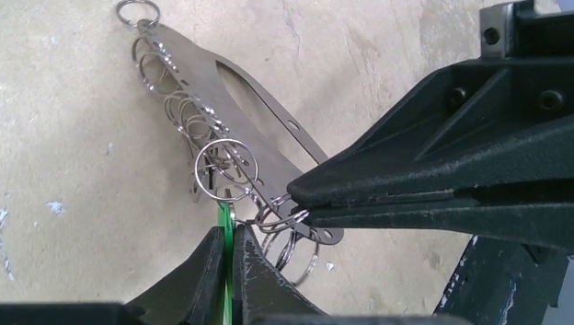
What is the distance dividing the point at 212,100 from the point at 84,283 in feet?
0.340

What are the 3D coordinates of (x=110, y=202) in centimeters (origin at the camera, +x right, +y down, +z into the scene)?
(-8.6, 1.9, 18.4)

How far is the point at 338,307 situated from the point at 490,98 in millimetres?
172

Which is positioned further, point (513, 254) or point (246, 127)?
point (513, 254)

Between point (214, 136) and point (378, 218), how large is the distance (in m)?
0.098

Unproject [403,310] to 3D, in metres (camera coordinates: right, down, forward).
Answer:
(0.082, 0.106, 0.288)

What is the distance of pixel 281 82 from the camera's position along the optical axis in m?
0.259

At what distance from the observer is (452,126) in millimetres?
123

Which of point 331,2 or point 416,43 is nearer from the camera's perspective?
point 331,2

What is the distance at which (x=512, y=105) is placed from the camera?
0.133m

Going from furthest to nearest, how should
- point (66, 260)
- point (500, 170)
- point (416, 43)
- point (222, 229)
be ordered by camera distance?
point (416, 43) → point (66, 260) → point (222, 229) → point (500, 170)

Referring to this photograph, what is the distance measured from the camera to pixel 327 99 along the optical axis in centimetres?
28.1

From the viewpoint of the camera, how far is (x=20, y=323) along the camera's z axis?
0.030 meters

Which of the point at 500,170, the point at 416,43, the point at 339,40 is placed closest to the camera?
the point at 500,170

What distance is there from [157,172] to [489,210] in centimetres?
15.2

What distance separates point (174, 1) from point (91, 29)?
0.053 meters

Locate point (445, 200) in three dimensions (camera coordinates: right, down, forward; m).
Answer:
(0.043, 0.010, 0.112)

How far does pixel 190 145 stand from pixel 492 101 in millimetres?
141

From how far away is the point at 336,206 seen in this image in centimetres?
11.9

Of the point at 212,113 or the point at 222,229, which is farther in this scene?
the point at 212,113

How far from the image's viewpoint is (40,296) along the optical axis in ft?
0.527

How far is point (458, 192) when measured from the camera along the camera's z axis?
11.2cm

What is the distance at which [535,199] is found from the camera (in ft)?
0.351
